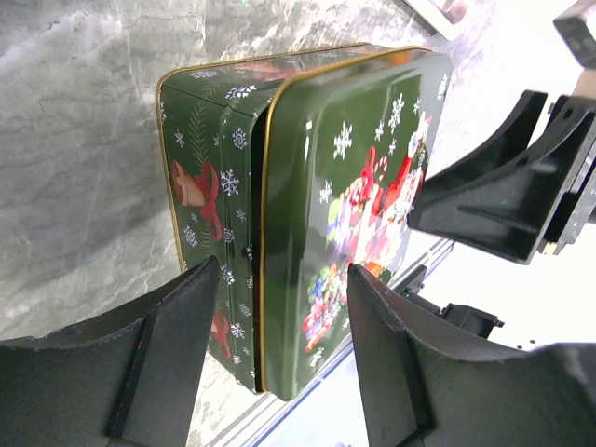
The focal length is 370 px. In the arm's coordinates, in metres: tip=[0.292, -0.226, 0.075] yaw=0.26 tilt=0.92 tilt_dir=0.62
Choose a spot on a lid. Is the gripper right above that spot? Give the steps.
Lid: pixel (352, 123)
Going straight down, the gripper lands at: (282, 269)
Gap right in the image ≈ 0.037 m
Gap up in the image ≈ 0.051 m
Image right, in the arm's axes = (cos(yaw), sin(yaw)) = (cos(0.26), sin(0.26)) = (0.966, 0.257)
Image up, in the arm's axes = (-sin(yaw), cos(yaw)) = (-0.257, 0.966)
Move = gap right · image right + gap up · image up = 0.037 · (0.966, 0.257) + 0.051 · (-0.257, 0.966) = (0.023, 0.059) m
Goal = tip + move = (0.292, -0.226) + (0.023, 0.059) = (0.315, -0.167) m
Distance to move = √(0.023² + 0.059²) = 0.063 m
Lined up (within 0.02 m)? 0.063 ≥ 0.02, so no
